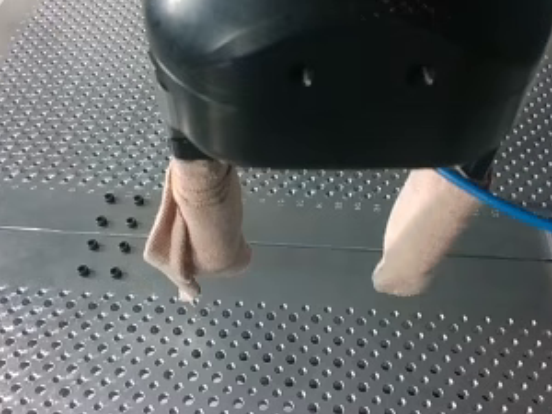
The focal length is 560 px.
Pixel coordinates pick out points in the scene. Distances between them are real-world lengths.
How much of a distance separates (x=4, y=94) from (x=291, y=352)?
486 millimetres

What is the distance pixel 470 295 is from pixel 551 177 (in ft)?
0.62

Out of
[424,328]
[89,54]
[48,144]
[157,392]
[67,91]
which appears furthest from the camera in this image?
[89,54]

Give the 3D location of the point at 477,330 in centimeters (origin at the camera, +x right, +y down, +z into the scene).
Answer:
(17.6, 10.8, 48.4)

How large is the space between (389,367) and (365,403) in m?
0.04

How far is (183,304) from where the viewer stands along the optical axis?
1.647 feet

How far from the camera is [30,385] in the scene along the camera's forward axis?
1.493ft

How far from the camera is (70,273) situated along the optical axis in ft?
1.72

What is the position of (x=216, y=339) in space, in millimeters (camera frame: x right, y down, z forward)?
(-51, 114, 479)

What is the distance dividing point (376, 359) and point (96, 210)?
31.4 centimetres

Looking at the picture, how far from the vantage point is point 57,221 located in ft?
1.85

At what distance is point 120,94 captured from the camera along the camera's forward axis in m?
0.69

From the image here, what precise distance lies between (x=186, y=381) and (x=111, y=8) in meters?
0.59

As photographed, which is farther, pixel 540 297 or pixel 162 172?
pixel 162 172

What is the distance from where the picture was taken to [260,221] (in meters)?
0.56

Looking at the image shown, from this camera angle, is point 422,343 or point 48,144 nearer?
point 422,343

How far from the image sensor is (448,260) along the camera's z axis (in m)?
0.53

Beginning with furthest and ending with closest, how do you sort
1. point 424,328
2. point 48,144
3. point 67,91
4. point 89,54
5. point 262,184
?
point 89,54 → point 67,91 → point 48,144 → point 262,184 → point 424,328

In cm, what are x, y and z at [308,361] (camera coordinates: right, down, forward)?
(2.7, 13.0, 46.5)

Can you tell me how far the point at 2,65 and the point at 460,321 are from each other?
0.64 meters

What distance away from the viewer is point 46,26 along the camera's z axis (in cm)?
79.0

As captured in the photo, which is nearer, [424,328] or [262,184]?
[424,328]

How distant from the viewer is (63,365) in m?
0.47
